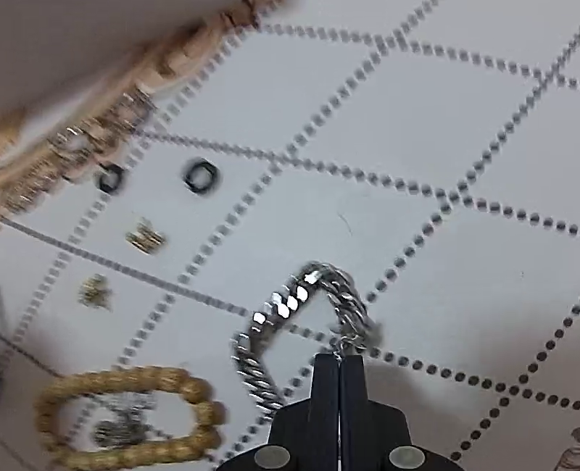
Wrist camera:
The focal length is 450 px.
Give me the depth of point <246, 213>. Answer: 0.163 metres
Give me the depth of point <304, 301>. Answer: 0.150 metres
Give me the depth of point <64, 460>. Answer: 0.167 metres
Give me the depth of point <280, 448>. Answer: 0.080 metres
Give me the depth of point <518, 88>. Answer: 0.142 metres
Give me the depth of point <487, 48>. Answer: 0.148 metres
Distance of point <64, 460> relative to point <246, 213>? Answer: 0.141 metres
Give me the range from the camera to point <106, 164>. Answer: 0.188 metres
